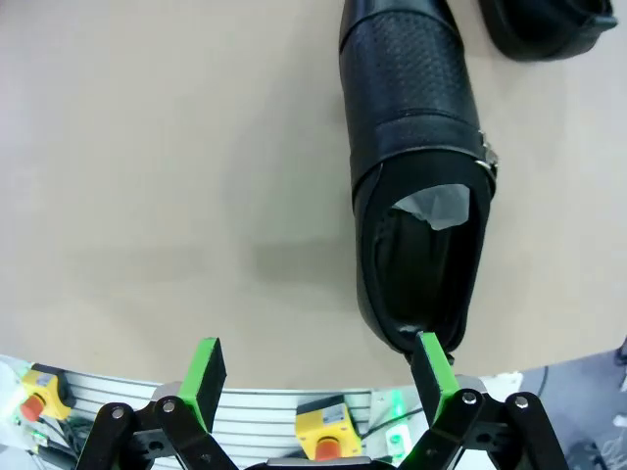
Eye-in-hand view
**Question:** What distance separates the white paper stuffing at pixel (438, 206) from the camera, in mm?
**Answer:** approximately 178 mm

**Question:** How far are pixel (212, 300) and pixel (124, 317) from each other, in mm?
**Answer:** approximately 90 mm

**Question:** What is the true 3D distance from pixel (36, 193) to the white paper stuffing at pixel (438, 206), in mm?
**Answer:** approximately 325 mm

**Question:** Nearer to camera: pixel (407, 55), or pixel (212, 300)?
**Answer:** pixel (407, 55)

**Question:** Am I right that pixel (36, 193) is closer to the camera than pixel (354, 435), or not? Yes or no?
**Answer:** yes

**Question:** From the camera, how far is pixel (124, 317), in mm?
**Answer:** approximately 283 mm

**Question:** I want to know how far pixel (421, 224) is from the camera. (Unit: mm)
**Answer:** approximately 218 mm

